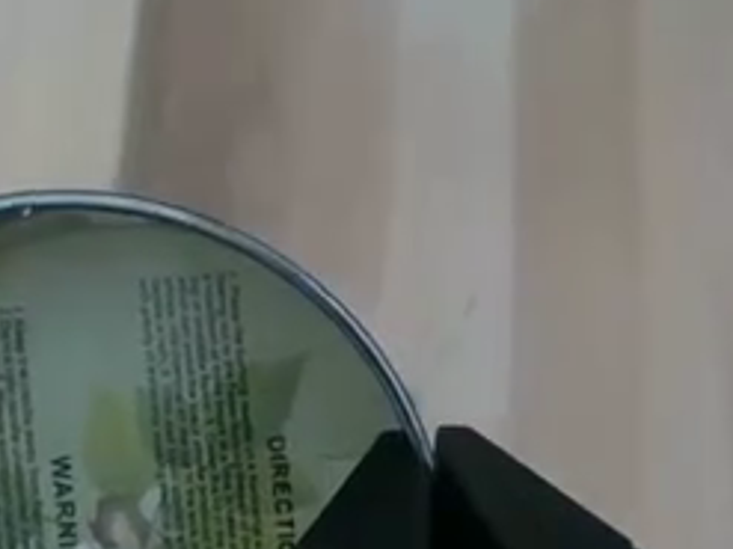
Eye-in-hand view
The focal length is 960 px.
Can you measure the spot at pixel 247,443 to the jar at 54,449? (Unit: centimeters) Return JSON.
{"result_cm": 2.4}
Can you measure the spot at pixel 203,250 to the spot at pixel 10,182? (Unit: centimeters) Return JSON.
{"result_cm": 13.9}
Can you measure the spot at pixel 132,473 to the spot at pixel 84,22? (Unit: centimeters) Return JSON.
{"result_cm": 16.1}
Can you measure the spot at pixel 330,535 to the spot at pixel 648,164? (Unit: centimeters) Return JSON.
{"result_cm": 32.3}
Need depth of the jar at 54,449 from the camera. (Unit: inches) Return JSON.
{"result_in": 4.7}
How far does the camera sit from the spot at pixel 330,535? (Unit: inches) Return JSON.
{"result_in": 3.0}
